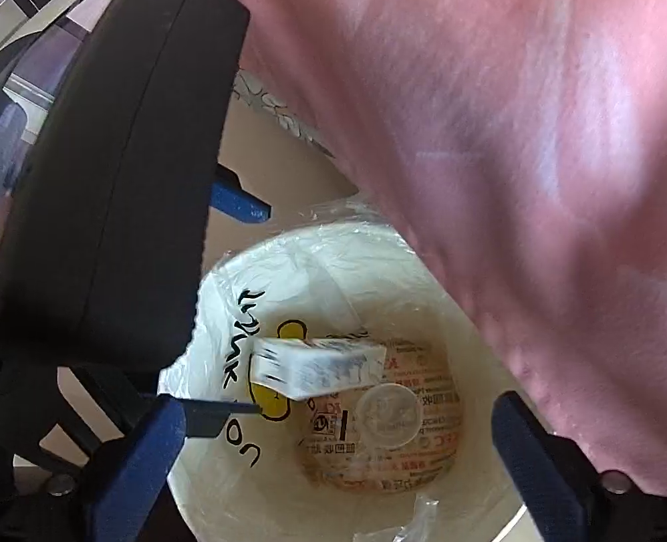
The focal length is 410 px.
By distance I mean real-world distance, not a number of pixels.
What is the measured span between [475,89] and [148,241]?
63 millimetres

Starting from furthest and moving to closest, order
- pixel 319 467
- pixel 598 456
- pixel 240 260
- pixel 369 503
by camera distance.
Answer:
pixel 319 467 > pixel 369 503 > pixel 240 260 > pixel 598 456

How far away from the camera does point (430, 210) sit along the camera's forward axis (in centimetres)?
11.4

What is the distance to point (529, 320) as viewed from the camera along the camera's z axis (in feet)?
0.337

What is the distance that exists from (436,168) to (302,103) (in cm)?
7.0

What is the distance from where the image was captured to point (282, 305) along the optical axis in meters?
0.345

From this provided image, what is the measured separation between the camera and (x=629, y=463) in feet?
0.274

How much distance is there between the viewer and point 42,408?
0.302 ft

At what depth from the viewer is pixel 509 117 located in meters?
0.068

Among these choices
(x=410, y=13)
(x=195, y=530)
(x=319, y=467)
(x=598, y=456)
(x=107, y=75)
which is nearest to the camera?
(x=107, y=75)

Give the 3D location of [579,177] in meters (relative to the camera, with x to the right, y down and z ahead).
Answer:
(0.044, -0.017, 0.063)

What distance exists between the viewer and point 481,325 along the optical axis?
0.411 feet

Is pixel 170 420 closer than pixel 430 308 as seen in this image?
Yes

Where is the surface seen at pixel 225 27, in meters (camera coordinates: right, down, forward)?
(-0.022, -0.050, 0.072)

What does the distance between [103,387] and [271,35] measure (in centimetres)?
12.7

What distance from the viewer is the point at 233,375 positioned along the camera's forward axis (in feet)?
1.092

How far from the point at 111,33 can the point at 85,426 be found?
0.355 feet

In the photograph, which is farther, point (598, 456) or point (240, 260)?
point (240, 260)

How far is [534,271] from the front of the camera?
0.291 ft

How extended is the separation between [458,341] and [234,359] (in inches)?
7.66

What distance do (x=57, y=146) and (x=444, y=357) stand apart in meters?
0.433

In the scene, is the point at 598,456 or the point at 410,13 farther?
the point at 598,456

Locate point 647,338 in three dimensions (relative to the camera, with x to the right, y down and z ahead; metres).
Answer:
(0.062, 0.013, 0.063)
